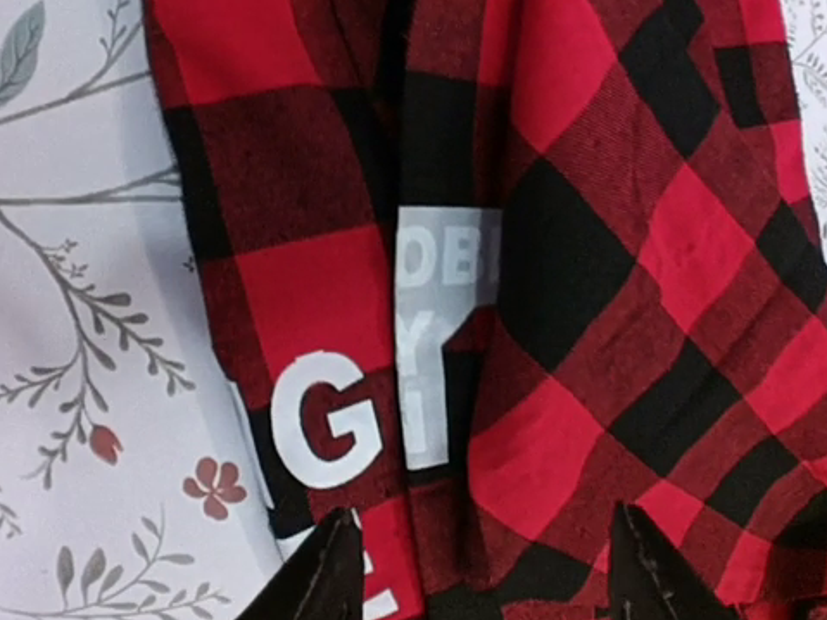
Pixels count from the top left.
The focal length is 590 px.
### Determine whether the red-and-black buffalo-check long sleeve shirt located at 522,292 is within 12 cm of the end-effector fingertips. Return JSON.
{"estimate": true}

